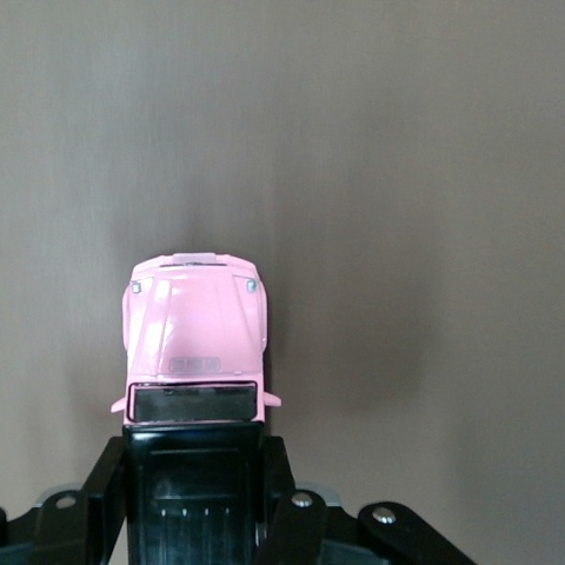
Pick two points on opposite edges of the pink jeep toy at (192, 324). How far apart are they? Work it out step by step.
True span ≈ 5.5 cm
Edges: (191, 253), (195, 421)
Apparent span = √((195 − 191)² + (421 − 253)²) = 168 px
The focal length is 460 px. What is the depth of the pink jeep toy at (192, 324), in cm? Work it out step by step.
Distance = focal length × true span ÷ apparent span = 460 × 5.5 ÷ 168 = 15.1 cm
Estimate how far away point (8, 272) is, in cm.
17.5
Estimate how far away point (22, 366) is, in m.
0.178
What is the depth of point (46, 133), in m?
0.171
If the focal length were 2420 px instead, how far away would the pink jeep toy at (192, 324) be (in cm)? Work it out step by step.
Distance = focal length × true span ÷ apparent span = 2420 × 5.5 ÷ 168 = 79.2 cm
